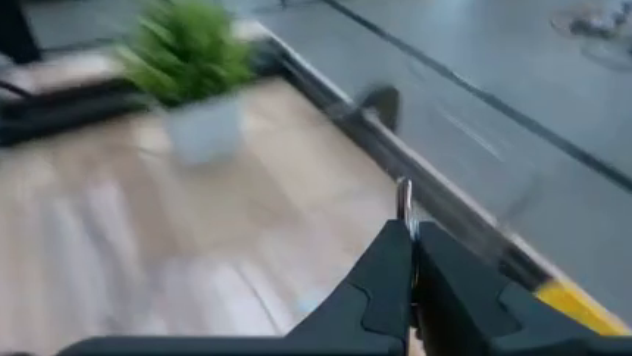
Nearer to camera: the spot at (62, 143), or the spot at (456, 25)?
spot at (62, 143)
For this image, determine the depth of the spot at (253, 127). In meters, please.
0.52
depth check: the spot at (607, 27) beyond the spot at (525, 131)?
yes
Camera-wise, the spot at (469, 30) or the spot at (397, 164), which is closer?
spot at (397, 164)
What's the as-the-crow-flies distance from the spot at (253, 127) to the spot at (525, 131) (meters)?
1.71
